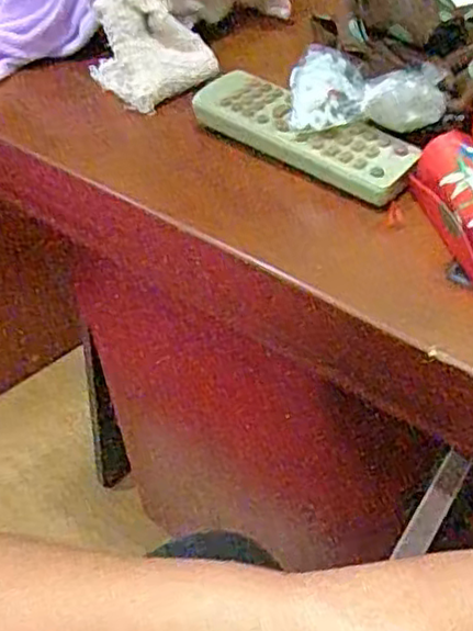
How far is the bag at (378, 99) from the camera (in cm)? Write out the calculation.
Opposite edges: (289, 91), (445, 94)
Real span parallel to the image plane ≈ 7.7 cm
Apparent span = √((445 − 289)² + (94 − 91)²) = 156 px
Focal length ≈ 740 px
Depth = focal length × real span ÷ apparent span = 740 × 7.7 ÷ 156 = 36.5 cm
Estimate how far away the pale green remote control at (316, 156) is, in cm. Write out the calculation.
Opposite edges: (197, 91), (406, 186)
Real span parallel to the image plane ≈ 11.6 cm
Apparent span = √((406 − 197)² + (186 − 91)²) = 230 px
Depth = focal length × real span ÷ apparent span = 740 × 11.6 ÷ 230 = 37.3 cm
